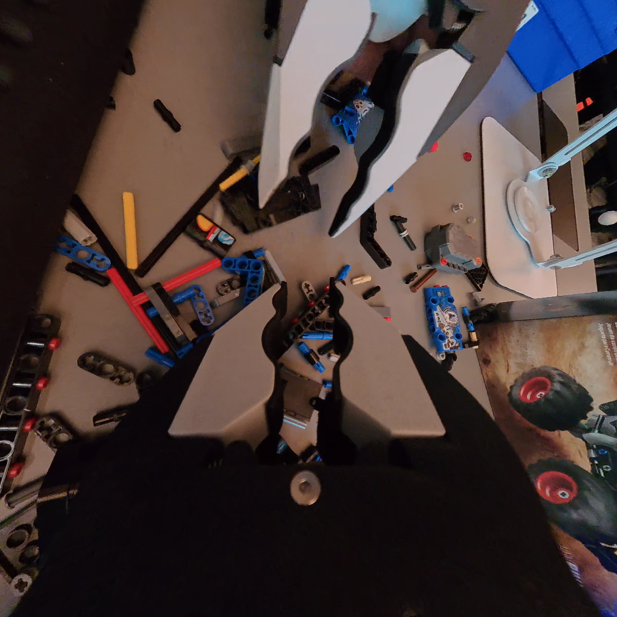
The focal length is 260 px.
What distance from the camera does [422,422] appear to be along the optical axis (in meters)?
0.065

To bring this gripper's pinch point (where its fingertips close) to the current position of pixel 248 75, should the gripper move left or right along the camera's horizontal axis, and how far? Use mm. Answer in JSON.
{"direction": "left", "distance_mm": 42}

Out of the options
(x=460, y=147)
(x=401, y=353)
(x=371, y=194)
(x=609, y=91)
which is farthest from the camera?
(x=609, y=91)

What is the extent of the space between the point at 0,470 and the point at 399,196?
290 millimetres

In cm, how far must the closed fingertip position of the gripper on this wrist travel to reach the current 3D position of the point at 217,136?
10.9

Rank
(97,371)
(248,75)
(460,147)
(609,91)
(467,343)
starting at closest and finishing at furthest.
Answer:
(97,371)
(248,75)
(467,343)
(460,147)
(609,91)

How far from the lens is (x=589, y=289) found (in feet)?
1.410

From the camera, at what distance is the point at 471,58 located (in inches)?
4.57

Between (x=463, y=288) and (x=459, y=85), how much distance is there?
186mm

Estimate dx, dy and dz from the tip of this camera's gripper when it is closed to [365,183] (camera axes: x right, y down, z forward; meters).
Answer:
(0.032, -0.056, -0.007)

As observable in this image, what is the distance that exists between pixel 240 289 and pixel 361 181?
0.307 feet

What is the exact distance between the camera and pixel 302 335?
16.4 centimetres

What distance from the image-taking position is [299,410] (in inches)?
6.15

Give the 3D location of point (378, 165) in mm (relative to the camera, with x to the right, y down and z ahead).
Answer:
(38, -77, 140)

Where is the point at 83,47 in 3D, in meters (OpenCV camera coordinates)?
(-0.100, -0.116, 0.115)

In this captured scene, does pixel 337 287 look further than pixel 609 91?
No

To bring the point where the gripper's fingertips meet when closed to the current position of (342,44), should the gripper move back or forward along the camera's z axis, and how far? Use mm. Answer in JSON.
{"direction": "back", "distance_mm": 48}

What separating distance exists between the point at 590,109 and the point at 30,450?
2.819m

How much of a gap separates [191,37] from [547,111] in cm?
58.7

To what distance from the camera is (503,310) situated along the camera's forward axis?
0.259 m

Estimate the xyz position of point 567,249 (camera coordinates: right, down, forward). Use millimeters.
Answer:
(410, -94, 410)

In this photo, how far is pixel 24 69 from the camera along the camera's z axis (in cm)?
10.2

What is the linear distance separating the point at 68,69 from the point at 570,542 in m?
0.462

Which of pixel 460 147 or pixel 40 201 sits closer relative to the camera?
pixel 40 201

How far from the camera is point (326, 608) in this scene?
37 millimetres

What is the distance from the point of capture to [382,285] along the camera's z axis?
0.693ft

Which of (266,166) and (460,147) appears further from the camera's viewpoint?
(460,147)
